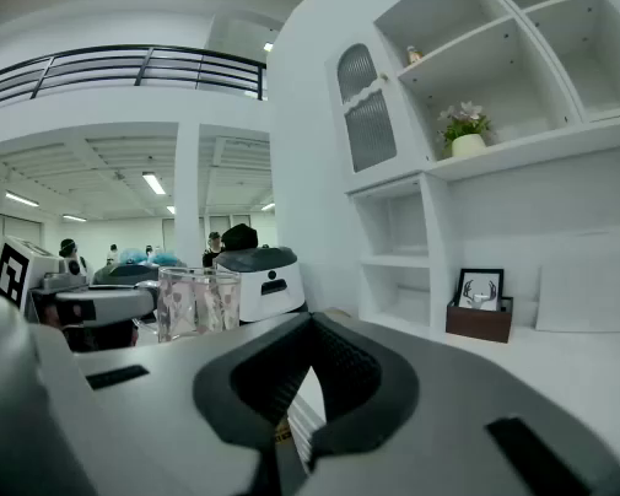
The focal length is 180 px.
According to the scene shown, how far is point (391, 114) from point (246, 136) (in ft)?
6.531

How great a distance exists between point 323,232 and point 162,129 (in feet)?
6.419

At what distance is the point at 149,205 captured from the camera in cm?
354.8

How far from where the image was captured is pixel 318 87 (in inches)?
40.57

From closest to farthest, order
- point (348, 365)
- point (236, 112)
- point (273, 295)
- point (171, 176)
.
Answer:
1. point (348, 365)
2. point (273, 295)
3. point (236, 112)
4. point (171, 176)

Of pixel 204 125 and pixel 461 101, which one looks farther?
pixel 204 125

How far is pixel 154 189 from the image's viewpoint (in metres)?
2.782

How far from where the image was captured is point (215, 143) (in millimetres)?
2073

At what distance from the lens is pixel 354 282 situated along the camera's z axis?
1028mm

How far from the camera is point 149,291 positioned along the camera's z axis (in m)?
0.156

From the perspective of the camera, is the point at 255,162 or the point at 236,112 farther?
the point at 255,162

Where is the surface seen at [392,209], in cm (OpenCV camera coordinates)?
(36.2, -16.5, 76.0)

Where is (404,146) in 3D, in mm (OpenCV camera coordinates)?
(262, -275, 430)

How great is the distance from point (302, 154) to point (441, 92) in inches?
41.49

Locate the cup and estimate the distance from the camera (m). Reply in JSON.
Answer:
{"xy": [198, 301], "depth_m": 0.160}

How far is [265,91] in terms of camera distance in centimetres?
197.7

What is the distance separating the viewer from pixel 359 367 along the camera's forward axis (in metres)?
0.066

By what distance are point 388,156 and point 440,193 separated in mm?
197
